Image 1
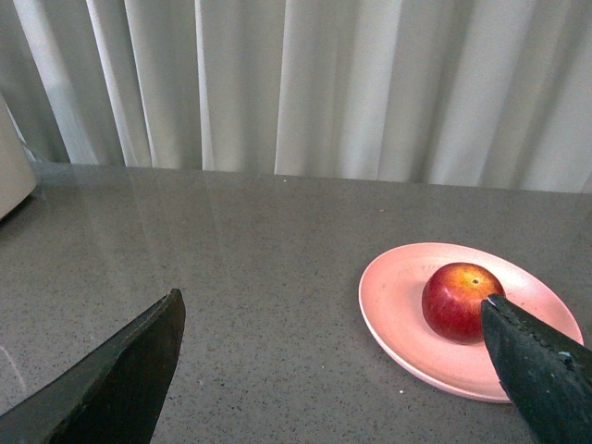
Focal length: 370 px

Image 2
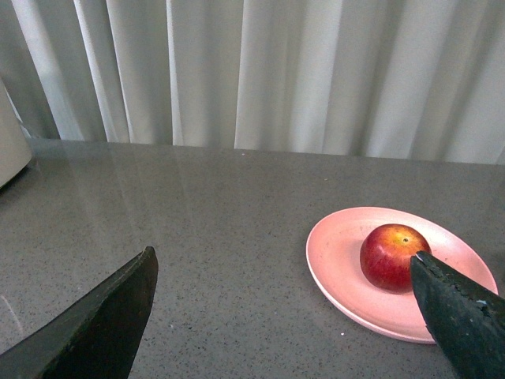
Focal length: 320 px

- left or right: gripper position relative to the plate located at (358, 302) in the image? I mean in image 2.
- left
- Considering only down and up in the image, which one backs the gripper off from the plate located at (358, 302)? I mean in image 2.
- up
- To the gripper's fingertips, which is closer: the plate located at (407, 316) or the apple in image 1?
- the apple
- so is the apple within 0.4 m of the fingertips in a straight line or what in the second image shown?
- yes
